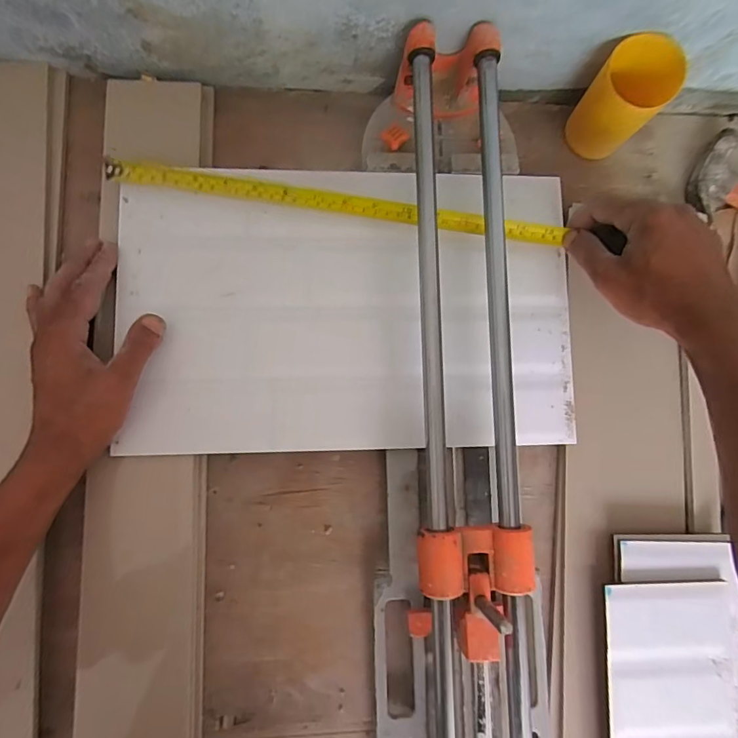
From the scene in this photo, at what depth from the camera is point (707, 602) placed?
402 mm

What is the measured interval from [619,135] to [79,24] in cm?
48.1

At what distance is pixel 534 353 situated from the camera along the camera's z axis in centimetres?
42.1

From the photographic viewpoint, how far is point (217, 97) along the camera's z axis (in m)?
0.453

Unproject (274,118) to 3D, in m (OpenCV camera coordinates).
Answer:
(-0.094, -0.248, 0.462)

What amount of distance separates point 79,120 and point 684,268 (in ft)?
1.762

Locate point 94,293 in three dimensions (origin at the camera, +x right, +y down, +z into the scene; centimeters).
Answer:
(-21.8, -6.0, 37.1)

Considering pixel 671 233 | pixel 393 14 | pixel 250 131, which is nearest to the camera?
pixel 671 233

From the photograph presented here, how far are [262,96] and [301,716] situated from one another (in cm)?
57.2

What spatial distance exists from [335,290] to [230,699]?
1.197 feet

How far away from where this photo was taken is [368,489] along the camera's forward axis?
42.9cm

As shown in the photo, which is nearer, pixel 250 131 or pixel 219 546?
pixel 219 546

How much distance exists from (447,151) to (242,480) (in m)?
0.359

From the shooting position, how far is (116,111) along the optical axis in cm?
42.6

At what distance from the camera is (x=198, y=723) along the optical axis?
391 millimetres

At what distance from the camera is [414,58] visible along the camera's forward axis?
1.259 feet

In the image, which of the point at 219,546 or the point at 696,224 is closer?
the point at 696,224

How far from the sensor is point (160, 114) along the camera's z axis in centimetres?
44.8

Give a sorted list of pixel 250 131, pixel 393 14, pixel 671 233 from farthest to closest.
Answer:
pixel 250 131
pixel 393 14
pixel 671 233

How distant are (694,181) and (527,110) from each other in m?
0.189

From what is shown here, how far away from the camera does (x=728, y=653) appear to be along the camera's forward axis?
0.396 m

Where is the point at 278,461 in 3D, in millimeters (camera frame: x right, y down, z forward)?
(-83, 84, 425)

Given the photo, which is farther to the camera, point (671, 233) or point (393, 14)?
point (393, 14)
